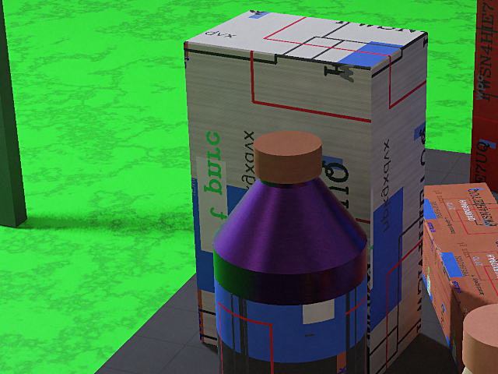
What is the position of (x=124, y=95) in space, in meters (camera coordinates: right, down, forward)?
(-0.303, -0.222, 2.998)

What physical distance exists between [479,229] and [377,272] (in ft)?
0.40

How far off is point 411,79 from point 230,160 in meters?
0.10

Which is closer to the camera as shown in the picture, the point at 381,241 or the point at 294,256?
the point at 294,256

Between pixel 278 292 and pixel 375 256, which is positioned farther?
pixel 375 256

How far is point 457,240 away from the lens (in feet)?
2.30

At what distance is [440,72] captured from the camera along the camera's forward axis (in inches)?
121.13

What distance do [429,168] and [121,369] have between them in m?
0.33

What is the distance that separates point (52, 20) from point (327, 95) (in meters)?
3.16

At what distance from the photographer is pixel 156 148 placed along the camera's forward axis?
2666 millimetres

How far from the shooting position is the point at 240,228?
53.9 centimetres

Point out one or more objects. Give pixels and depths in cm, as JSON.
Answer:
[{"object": "bottle", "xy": [290, 269], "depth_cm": 52.5}]

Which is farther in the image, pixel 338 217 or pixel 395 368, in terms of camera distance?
pixel 395 368

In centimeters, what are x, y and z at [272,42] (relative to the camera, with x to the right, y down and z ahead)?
(1.2, -7.1, 60.8)

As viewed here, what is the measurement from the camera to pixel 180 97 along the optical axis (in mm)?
2968

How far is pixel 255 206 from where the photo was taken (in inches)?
21.15

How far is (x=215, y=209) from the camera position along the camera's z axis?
643mm

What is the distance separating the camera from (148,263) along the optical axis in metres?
2.16
